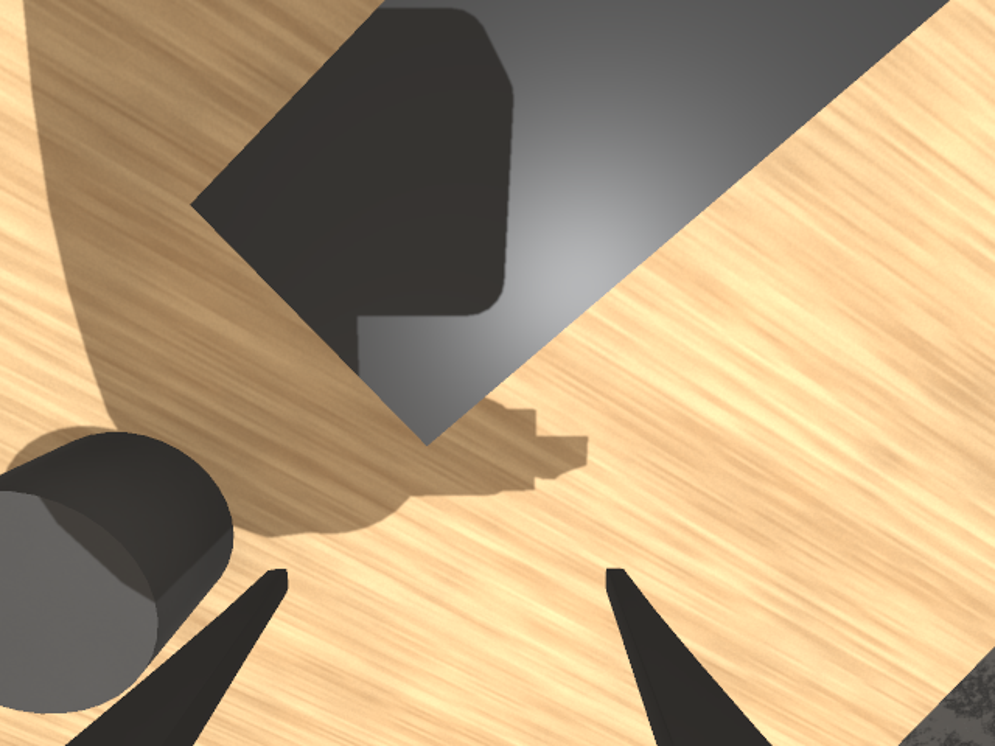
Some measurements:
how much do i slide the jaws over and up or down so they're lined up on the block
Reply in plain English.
It needs 1.4 cm to the right and 7.8 cm up.
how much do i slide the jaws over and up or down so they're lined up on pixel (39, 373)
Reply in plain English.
It needs 11.5 cm to the left and 3.3 cm up.
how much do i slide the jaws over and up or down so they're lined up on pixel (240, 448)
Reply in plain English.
It needs 6.3 cm to the left and 1.1 cm up.
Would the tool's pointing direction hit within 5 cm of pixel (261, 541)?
No.
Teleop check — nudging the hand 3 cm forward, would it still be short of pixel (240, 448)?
Yes.
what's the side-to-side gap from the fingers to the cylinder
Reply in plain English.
Close to 7.8 cm to the left.
